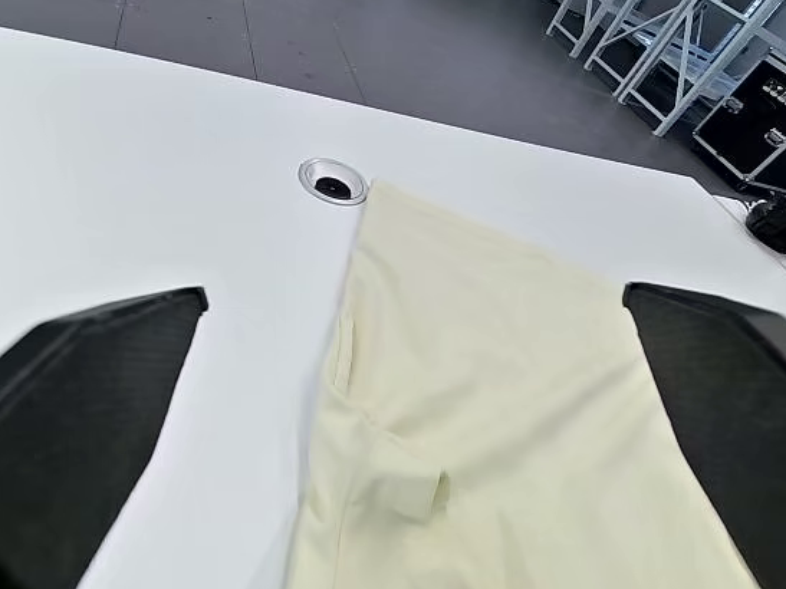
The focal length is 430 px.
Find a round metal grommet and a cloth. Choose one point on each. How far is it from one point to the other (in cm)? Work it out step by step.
Round metal grommet: pixel (328, 180), depth ≈ 38.0 cm
Cloth: pixel (500, 471), depth ≈ 25.8 cm
Gap across the image ≈ 24.5 cm
Depth gap = 38.0 - 25.8 = 12.2 cm
Total distance = √(gap across the image² + depth gap²) = √(24.5² + 12.2²) = 27.4 cm
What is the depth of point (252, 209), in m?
0.323
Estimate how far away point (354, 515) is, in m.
0.214
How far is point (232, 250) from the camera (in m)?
0.292
